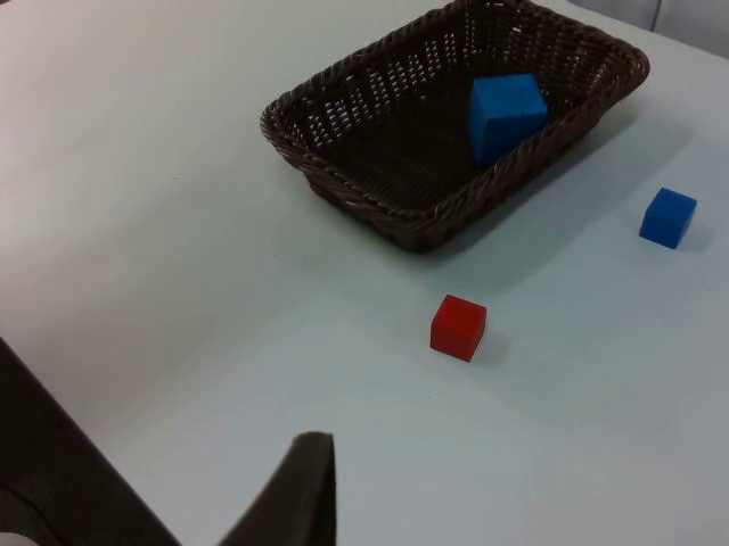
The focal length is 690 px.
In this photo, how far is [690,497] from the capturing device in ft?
1.327

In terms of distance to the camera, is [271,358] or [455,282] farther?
[455,282]

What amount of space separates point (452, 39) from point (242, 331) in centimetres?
35.3

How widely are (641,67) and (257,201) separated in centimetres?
33.6

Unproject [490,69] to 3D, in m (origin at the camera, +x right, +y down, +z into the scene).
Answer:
(0.123, -0.217, 0.677)

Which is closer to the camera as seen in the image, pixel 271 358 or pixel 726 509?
pixel 726 509

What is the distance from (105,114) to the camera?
683mm

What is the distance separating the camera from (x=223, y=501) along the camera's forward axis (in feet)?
1.359

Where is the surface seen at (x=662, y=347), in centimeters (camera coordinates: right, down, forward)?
(20.3, 3.7, 47.4)

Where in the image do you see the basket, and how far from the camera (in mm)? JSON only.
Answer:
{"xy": [342, 148], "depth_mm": 606}

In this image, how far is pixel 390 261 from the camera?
0.538 meters

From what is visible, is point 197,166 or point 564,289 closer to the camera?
point 564,289

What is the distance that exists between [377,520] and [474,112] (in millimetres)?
342

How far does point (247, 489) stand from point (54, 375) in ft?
0.547

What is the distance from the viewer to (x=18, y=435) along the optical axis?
1.474 ft

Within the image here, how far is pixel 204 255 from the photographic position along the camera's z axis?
21.68 inches

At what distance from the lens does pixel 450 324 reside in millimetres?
458

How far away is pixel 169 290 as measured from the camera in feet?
1.728
